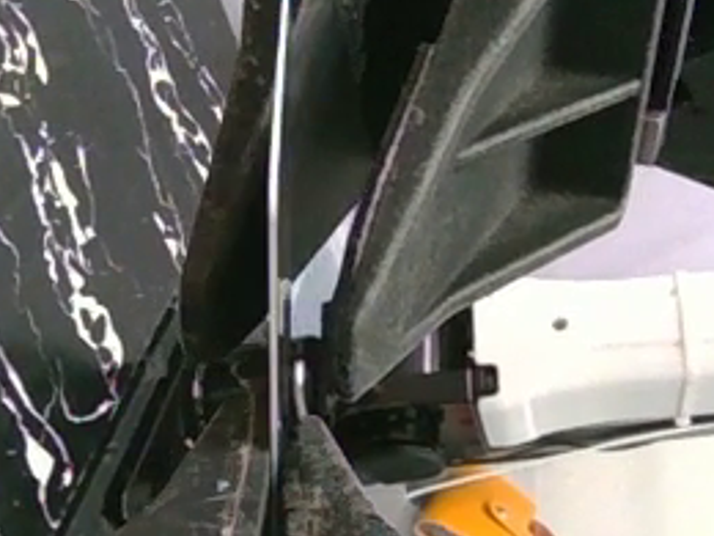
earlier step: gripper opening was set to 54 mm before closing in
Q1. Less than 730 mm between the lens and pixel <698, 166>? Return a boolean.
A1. True

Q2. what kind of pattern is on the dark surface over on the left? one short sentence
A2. it has irregular white veins running across it, like marble.

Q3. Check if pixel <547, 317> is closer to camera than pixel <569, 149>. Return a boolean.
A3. False

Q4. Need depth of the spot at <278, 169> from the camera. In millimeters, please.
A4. 155 mm.

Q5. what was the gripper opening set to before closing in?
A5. 54 mm

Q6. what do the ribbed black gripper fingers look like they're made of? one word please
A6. plastic

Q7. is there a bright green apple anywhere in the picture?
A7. no, there isn't one

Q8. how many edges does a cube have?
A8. 12 edges

